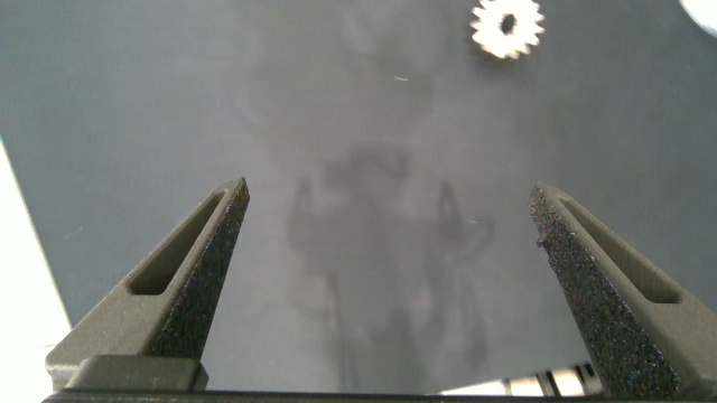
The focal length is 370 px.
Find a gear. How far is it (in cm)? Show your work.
Location: (506, 27)
Endpoints: (475, 29), (543, 29)
Size in the image = 543 − 475 = 68 px
True size ≈ 4.5 cm
Depth = focal length × true size ÷ size in the image = 370 × 4.5 ÷ 68 = 24.5 cm
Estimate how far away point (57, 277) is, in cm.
29.6
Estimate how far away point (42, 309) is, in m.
0.300
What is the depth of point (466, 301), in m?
0.293
